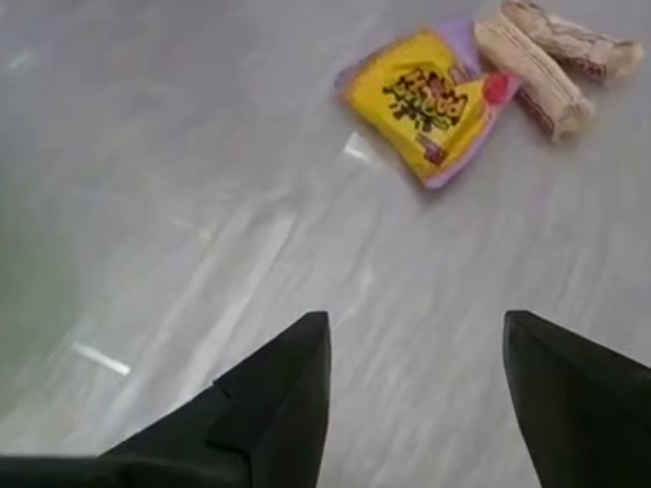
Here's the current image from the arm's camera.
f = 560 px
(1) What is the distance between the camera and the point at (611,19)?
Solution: 32.5 centimetres
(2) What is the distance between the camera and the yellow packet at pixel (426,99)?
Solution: 27.1 centimetres
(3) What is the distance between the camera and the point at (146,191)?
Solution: 25.2 centimetres
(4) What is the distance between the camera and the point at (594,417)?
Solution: 6.9 centimetres
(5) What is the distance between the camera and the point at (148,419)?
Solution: 21.7 centimetres
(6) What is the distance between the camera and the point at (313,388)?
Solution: 8.8 centimetres
